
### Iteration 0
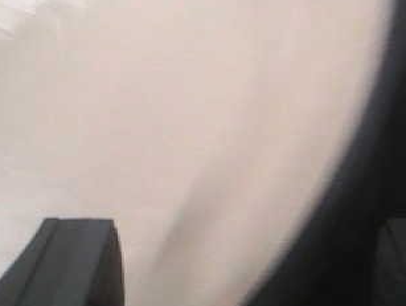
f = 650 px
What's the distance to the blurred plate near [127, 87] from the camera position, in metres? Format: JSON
{"estimate_m": 0.229}
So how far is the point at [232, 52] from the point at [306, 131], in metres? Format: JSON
{"estimate_m": 0.048}

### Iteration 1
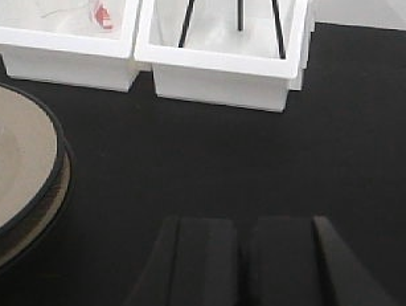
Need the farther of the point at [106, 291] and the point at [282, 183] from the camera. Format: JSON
{"estimate": "point at [282, 183]"}
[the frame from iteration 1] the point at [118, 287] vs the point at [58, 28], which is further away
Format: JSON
{"estimate": "point at [58, 28]"}
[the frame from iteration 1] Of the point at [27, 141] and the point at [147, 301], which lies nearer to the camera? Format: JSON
{"estimate": "point at [147, 301]"}
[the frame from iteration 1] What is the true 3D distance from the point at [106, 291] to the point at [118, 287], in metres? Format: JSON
{"estimate_m": 0.008}
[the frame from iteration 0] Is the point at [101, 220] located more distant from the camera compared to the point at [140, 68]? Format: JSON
{"estimate": false}
